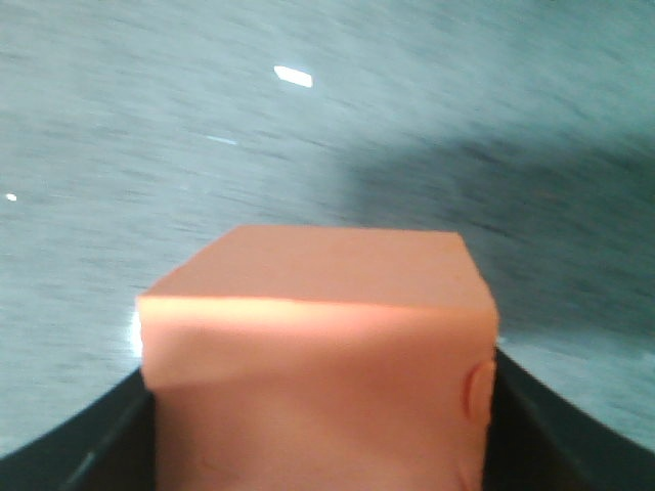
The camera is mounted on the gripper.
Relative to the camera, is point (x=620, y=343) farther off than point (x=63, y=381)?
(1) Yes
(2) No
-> (2)
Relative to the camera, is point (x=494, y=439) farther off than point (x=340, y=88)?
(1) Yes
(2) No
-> (2)
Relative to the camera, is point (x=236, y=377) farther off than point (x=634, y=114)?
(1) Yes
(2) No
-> (2)
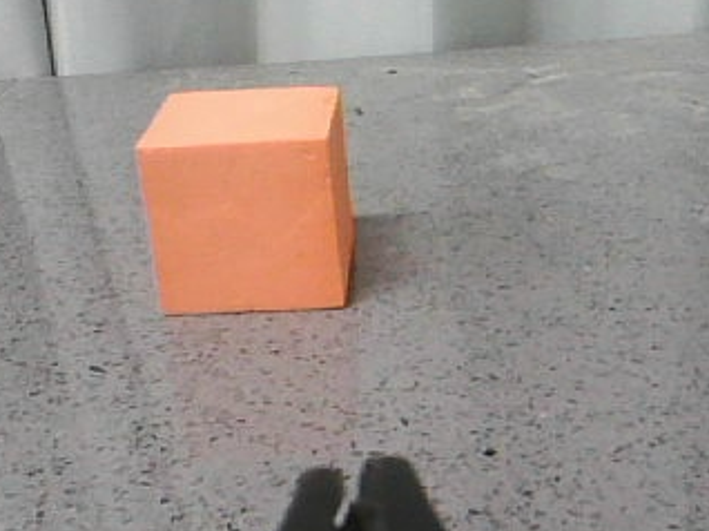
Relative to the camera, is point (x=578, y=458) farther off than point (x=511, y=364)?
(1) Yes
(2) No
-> (2)
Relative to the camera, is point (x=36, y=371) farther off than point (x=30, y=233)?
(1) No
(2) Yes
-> (1)
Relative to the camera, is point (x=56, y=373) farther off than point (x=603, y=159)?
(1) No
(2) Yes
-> (1)
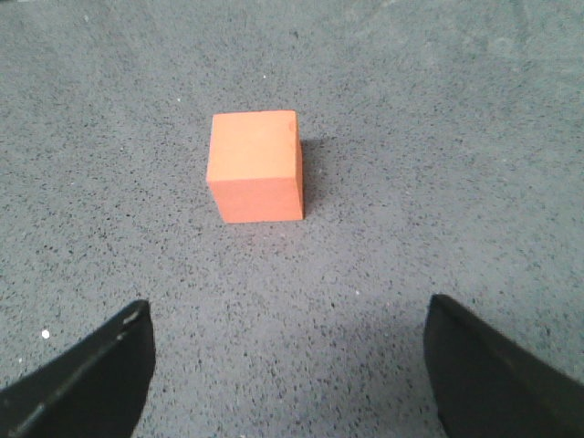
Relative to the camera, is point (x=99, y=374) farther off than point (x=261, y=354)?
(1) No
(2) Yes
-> (1)
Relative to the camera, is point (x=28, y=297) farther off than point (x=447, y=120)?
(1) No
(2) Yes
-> (1)
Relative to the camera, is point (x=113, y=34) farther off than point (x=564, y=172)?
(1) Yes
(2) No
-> (1)
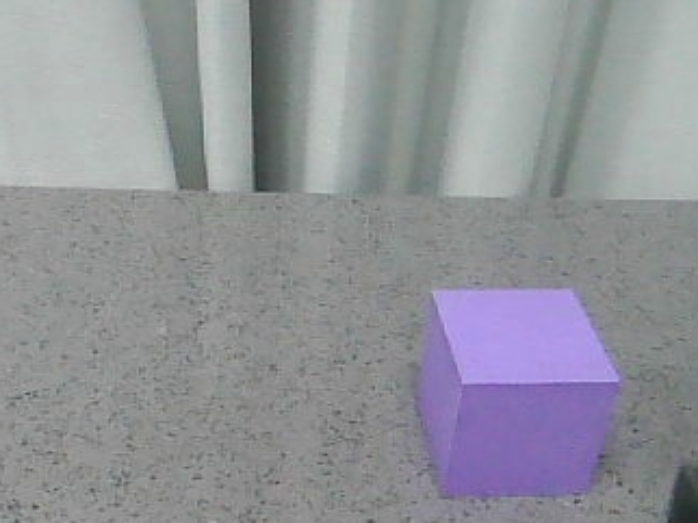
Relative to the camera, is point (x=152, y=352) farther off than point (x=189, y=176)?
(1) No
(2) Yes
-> (1)
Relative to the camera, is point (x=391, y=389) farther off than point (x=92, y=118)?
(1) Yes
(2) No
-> (2)
